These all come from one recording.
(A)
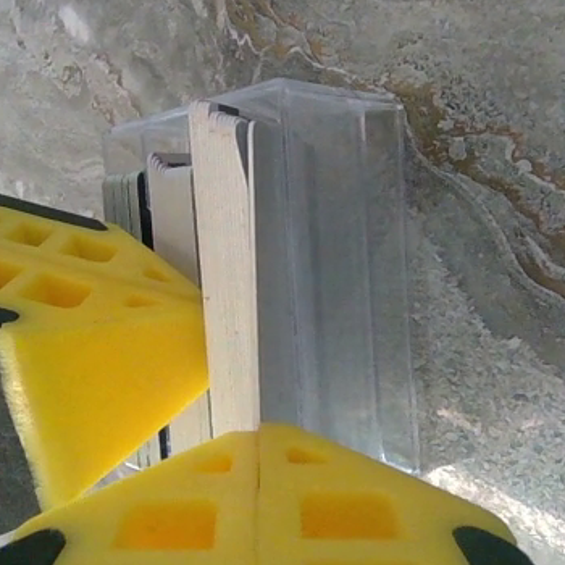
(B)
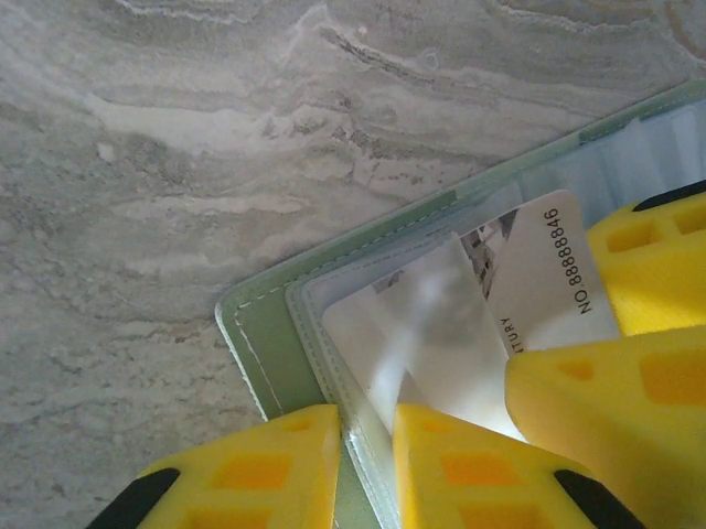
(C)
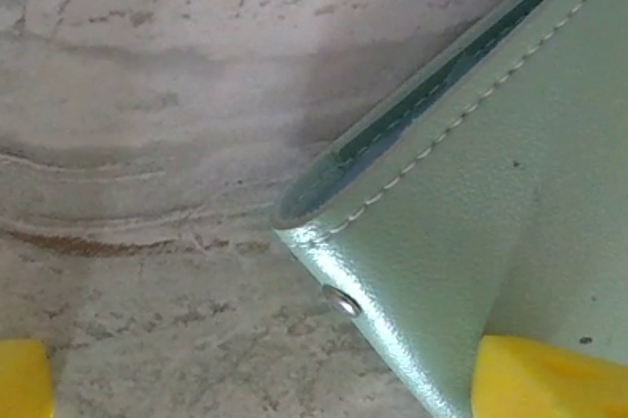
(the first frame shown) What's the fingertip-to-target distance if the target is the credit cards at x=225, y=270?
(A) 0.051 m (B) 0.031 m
B
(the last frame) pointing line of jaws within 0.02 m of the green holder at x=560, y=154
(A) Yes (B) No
B
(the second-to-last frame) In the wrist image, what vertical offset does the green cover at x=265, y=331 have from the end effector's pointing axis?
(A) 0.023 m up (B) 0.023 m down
A
